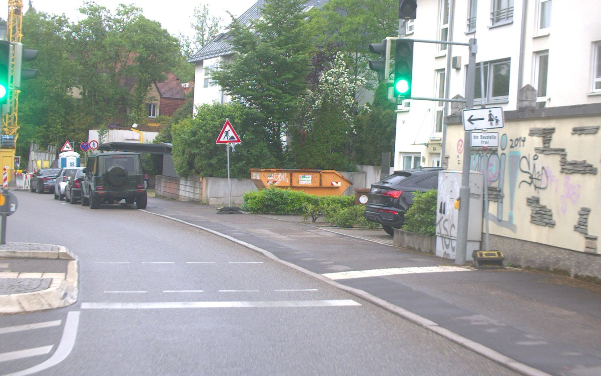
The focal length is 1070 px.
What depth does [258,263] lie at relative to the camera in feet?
58.3

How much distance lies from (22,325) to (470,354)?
440cm

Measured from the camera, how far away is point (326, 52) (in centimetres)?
5164

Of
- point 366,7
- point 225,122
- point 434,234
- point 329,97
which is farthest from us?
point 366,7

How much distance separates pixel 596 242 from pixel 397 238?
36.3ft

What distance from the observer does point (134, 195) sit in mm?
37917

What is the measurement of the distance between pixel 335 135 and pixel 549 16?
1480 centimetres

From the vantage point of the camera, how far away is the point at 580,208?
1400 cm

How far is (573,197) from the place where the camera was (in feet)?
46.7

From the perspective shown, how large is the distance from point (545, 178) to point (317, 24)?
36665 mm

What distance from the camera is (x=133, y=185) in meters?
37.4

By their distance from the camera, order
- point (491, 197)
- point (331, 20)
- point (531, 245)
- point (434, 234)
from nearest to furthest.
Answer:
point (531, 245) < point (491, 197) < point (434, 234) < point (331, 20)

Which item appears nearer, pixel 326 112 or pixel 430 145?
pixel 430 145

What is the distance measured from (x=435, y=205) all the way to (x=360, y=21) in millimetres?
30207

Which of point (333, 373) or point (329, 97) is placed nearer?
point (333, 373)

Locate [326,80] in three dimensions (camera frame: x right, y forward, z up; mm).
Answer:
(1347, 51762, 4993)

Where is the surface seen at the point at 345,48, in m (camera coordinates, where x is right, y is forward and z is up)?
(2.20, 50.09, 6.30)

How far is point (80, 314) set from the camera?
11.2m

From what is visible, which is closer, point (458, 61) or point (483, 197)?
point (483, 197)

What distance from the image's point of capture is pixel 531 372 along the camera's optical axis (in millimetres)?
8173

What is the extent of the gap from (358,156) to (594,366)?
3877 cm

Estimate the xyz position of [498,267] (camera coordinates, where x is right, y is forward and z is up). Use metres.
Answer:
(2.86, 15.33, -1.18)

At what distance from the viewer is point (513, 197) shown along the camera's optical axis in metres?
16.1
